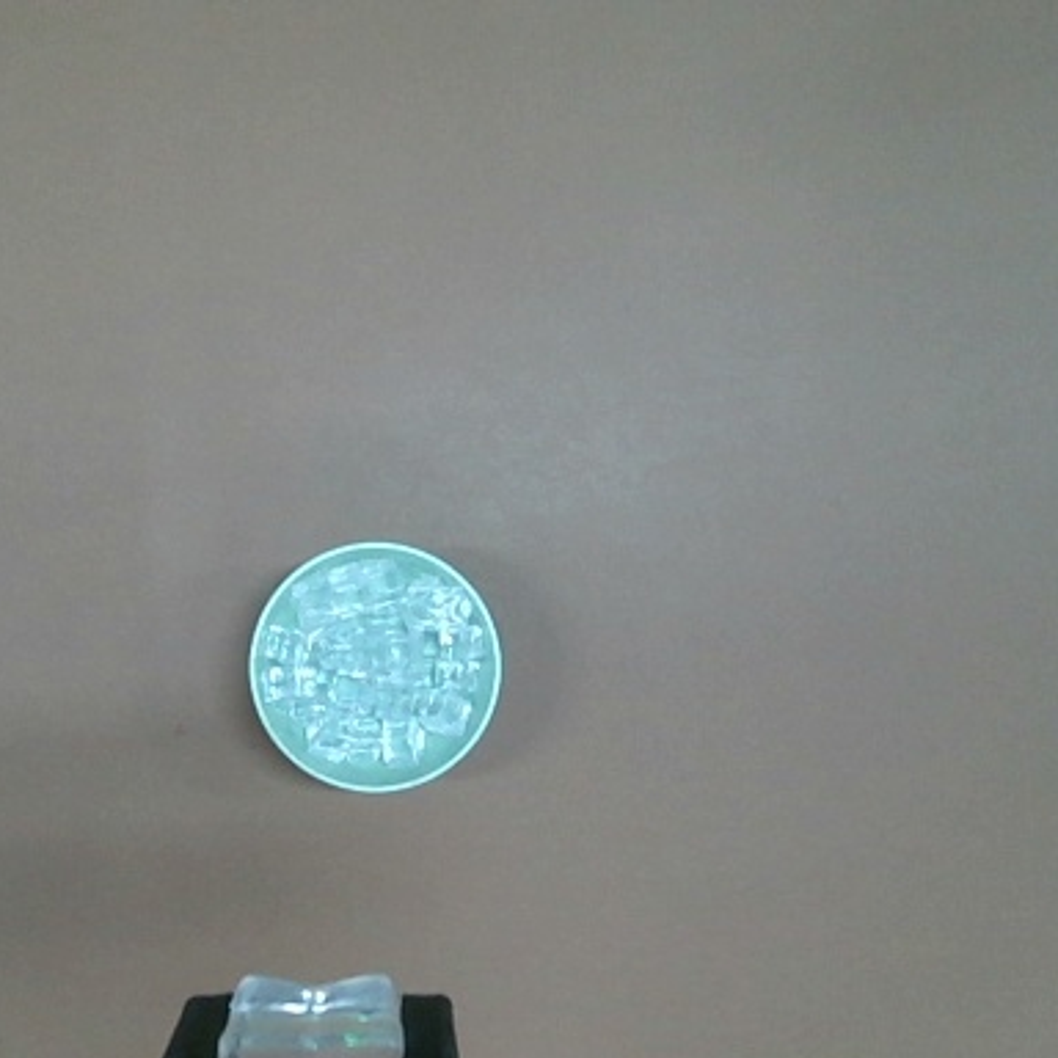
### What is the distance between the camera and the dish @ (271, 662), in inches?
22.5

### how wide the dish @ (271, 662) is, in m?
0.135

